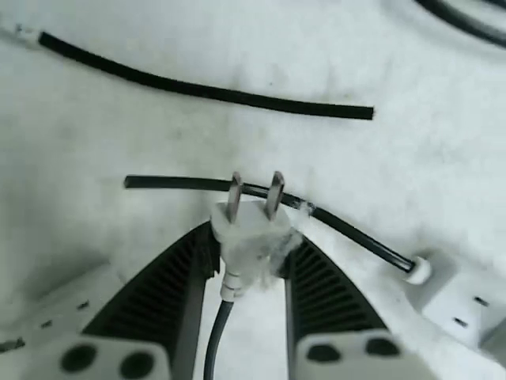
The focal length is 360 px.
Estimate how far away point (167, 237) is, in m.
0.158
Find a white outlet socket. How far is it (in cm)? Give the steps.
Position in the image: (461, 298)
Endpoints: (439, 327), (478, 266)
Span in the image = sqrt((478 - 439)^2 + (327 - 266)^2) = 72 px
Actual span: about 3.1 cm
Depth = focal length * actual span / span in the image = 360 * 3.1 / 72 = 15.5 cm
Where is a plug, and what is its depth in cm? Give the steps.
Position in the image: (254, 231)
Endpoints: (216, 239), (291, 228)
Span in the image = sqrt((291 - 216)^2 + (239 - 228)^2) = 76 px
Actual span: about 2.5 cm
Depth = focal length * actual span / span in the image = 360 * 2.5 / 76 = 11.8 cm
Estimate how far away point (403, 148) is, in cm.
14.1
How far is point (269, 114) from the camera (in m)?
0.138
